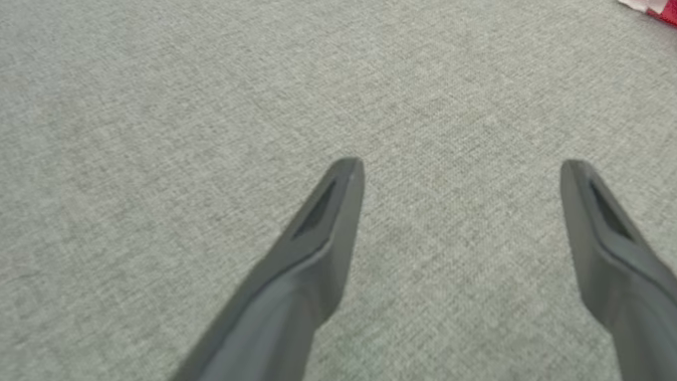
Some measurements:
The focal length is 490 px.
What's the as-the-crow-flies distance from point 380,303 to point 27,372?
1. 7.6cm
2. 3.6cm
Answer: 1. 7.6cm
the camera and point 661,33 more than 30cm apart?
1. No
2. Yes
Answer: 1. No
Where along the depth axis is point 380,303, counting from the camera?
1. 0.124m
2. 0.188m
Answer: 1. 0.124m
